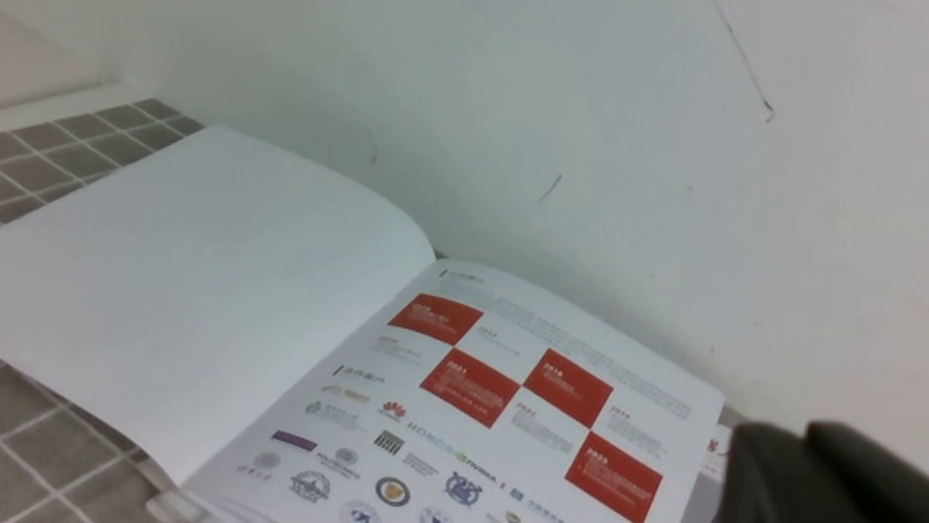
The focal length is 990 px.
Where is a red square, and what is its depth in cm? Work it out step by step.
Position in the image: (469, 384)
Edge pixels: (438, 365), (505, 407)
Size in the image = sqrt((505 - 438)^2 + (407 - 365)^2) = 79 px
True size ≈ 4.6 cm
Depth = focal length * true size / size in the image = 990 * 4.6 / 79 = 57.6 cm
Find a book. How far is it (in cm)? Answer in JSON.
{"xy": [379, 420], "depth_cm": 54.0}
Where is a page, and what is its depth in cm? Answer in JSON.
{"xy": [488, 447], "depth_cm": 54.9}
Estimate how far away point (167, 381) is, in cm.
53.9
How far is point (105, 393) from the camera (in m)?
0.523
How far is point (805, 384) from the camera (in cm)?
62.4
